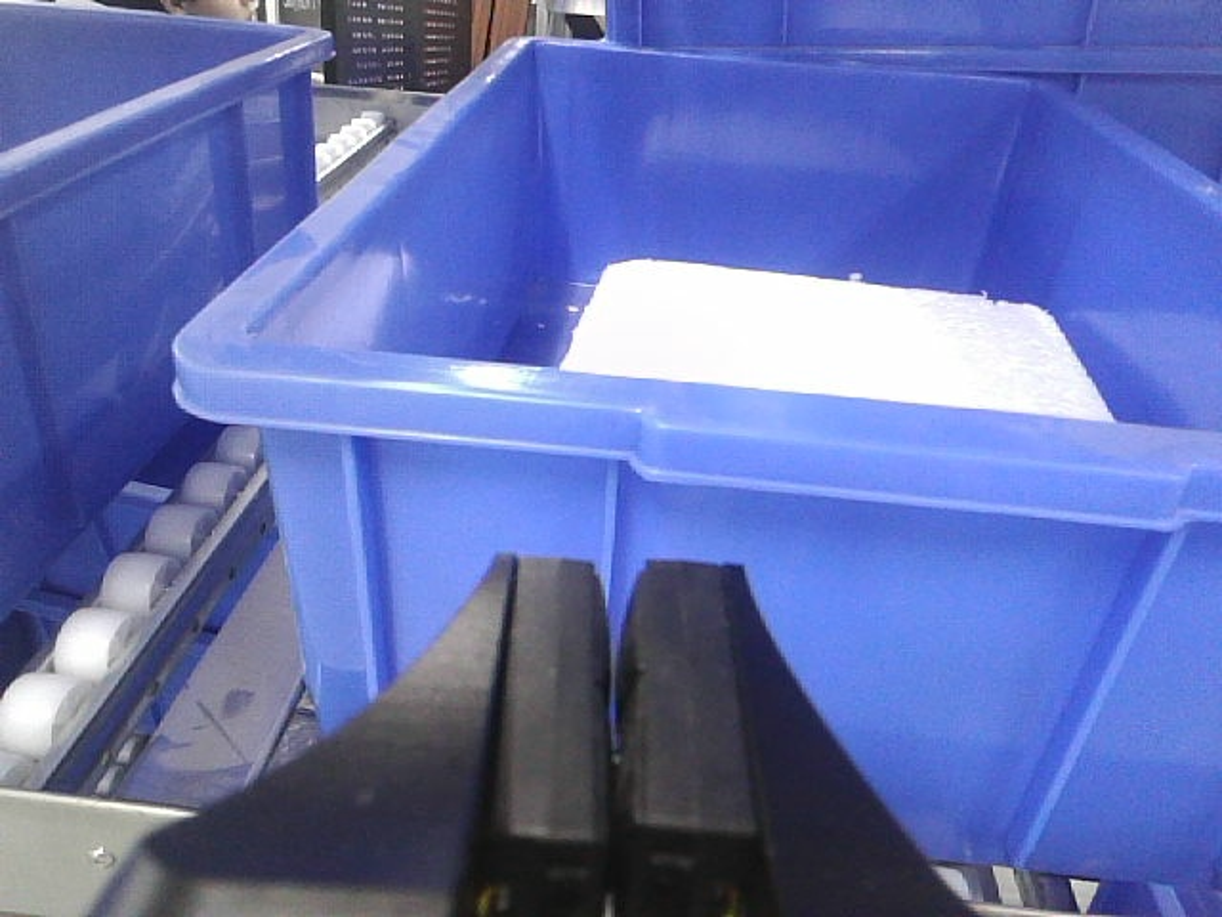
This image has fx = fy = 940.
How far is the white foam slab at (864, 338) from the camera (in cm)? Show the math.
Actual size ≈ 24.0 cm
Edge pixels: (582, 312), (1080, 359)
Apparent size = √((1080 - 582)² + (359 - 312)²) = 500 px
Depth = focal length · actual size / apparent size = 940 · 24.0 / 500 = 45.1 cm
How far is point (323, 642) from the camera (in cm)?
27.9
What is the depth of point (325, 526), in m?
0.253
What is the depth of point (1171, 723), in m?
0.267
